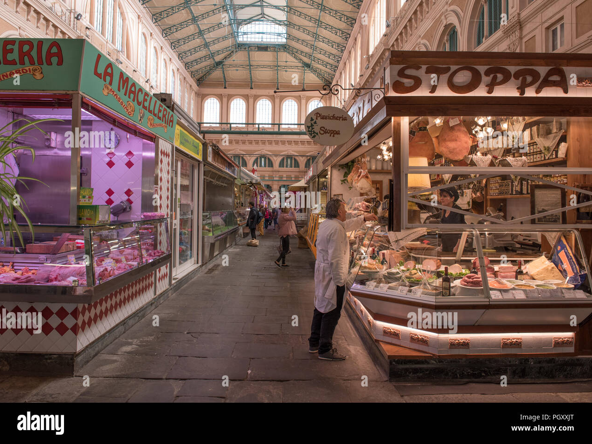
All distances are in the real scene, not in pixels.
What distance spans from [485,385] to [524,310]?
80 centimetres

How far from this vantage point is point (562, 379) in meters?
3.43

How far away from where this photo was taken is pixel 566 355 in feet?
11.3

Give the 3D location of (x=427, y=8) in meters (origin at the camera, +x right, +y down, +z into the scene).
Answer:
(4.32, -7.03, 11.93)

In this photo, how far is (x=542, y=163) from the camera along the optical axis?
504cm

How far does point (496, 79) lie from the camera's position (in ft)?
11.7

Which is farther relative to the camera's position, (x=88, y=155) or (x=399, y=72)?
(x=88, y=155)

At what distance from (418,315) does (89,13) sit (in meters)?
18.7

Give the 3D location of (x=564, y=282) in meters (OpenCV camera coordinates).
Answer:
(2.67, 0.60, 3.61)

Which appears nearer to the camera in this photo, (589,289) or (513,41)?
(589,289)

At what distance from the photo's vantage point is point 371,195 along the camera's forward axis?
256 inches

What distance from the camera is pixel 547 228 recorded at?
12.0 ft

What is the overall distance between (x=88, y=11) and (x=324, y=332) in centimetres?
1807

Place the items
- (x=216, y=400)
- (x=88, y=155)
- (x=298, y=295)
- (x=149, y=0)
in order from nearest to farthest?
(x=216, y=400) → (x=88, y=155) → (x=298, y=295) → (x=149, y=0)

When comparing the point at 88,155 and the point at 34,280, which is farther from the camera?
the point at 88,155

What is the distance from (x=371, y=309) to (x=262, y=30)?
102ft

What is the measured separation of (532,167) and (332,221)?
6.85ft

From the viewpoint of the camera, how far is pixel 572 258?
3605 millimetres

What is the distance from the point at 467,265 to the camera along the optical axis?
3.72 meters

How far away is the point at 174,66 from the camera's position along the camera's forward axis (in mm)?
27942

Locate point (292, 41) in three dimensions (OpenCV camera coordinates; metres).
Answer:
(-0.32, -14.74, 29.62)

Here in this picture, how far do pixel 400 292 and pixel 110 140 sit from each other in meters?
4.87

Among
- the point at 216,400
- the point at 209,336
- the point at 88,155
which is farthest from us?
the point at 88,155
